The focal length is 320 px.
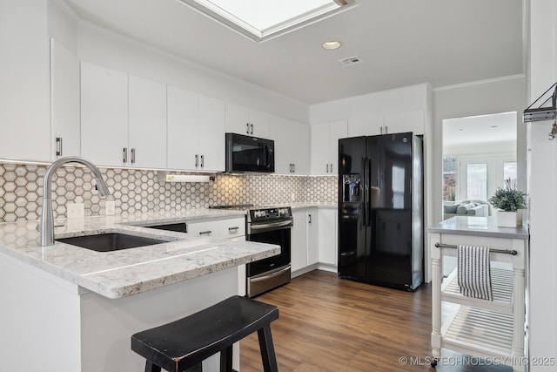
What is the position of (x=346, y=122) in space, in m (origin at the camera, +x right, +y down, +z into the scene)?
(0.96, -0.90, 4.51)

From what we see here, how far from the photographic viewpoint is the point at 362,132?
4.36 m

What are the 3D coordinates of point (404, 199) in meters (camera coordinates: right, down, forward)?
(1.43, 0.16, 3.63)

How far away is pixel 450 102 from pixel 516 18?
168 centimetres

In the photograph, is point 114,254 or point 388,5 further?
point 388,5

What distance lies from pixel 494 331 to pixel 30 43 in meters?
3.53

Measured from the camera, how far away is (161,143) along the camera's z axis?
289 cm

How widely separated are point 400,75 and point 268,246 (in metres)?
3.10

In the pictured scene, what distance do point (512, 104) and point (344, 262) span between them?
269 centimetres

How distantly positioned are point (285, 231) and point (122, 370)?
113 inches

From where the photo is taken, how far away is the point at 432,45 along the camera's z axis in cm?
286

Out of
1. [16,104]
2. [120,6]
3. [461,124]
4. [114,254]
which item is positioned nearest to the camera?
[114,254]

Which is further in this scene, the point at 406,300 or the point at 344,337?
the point at 406,300

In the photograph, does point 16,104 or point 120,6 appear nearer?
point 16,104

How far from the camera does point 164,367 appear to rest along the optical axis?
2.73 ft

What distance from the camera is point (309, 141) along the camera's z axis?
4852 millimetres

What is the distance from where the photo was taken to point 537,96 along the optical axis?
5.12 feet

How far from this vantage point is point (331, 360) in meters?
2.19

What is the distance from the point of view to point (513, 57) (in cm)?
310

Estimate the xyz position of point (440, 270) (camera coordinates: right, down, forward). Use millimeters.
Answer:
(1082, 563, 2131)

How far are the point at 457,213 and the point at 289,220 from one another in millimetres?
5136

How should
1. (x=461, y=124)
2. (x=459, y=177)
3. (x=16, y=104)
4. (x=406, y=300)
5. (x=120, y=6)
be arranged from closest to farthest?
(x=16, y=104)
(x=120, y=6)
(x=406, y=300)
(x=461, y=124)
(x=459, y=177)

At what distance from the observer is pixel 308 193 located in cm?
517
